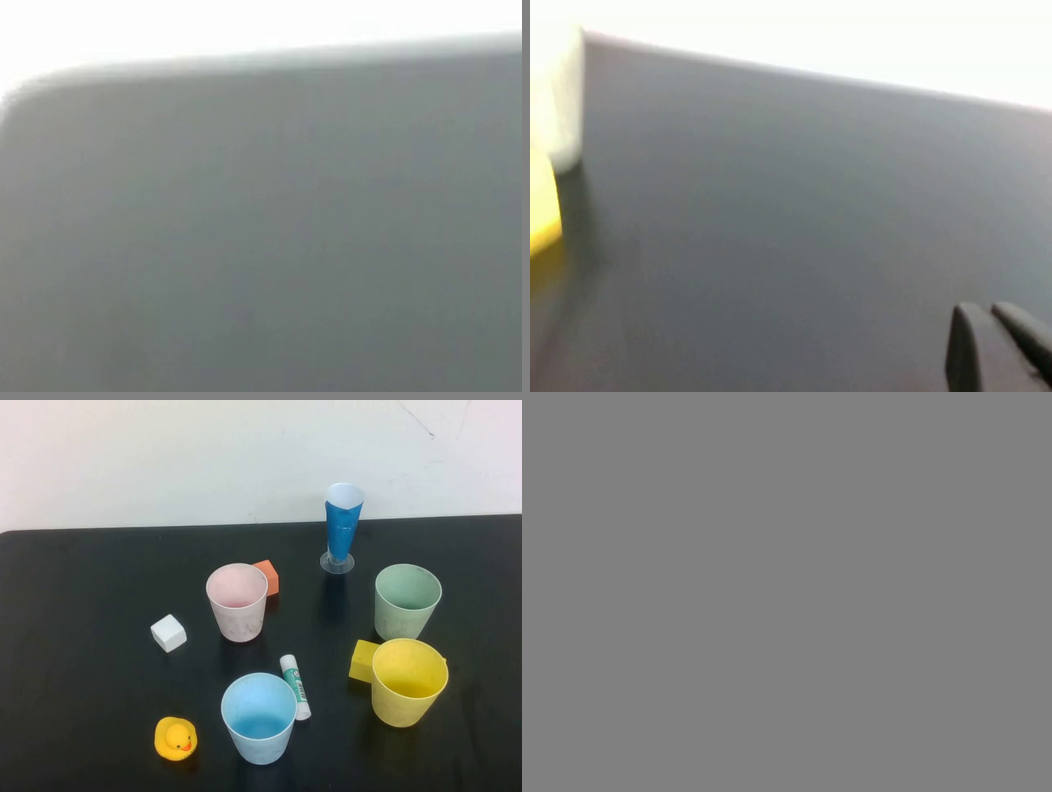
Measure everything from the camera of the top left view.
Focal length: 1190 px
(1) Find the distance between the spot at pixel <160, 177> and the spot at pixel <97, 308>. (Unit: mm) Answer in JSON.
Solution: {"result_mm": 109}
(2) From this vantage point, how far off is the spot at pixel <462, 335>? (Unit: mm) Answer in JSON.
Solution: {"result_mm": 402}
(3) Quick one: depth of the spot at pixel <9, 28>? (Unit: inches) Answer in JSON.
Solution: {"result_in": 24.0}
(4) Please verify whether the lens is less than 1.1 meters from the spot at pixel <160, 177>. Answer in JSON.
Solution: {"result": true}
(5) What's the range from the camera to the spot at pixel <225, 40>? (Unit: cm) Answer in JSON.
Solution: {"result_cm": 61.6}
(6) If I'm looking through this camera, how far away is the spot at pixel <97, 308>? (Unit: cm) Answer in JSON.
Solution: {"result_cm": 44.5}
